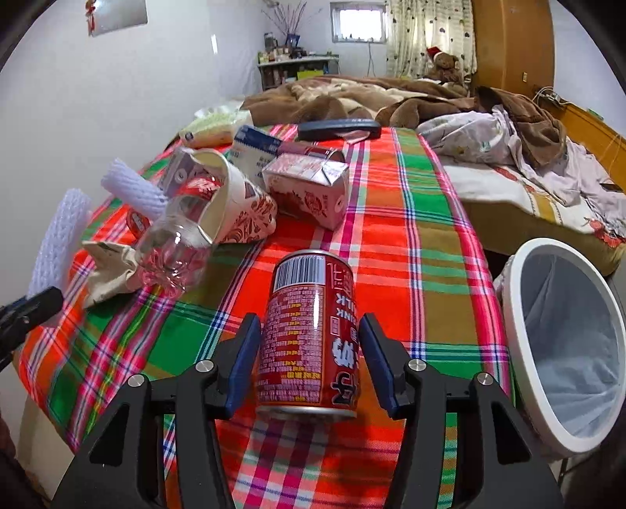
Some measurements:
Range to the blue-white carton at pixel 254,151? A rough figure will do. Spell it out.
Eight inches

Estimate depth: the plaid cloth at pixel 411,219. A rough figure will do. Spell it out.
Nine inches

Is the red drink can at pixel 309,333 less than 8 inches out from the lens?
Yes

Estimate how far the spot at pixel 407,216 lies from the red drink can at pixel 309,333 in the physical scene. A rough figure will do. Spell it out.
Seven inches

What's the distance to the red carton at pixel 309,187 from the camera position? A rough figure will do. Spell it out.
Eight inches

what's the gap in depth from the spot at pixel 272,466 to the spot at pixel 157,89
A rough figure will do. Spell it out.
Thirty-three inches

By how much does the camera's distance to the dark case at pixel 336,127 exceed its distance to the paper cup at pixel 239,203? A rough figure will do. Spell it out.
Eight inches

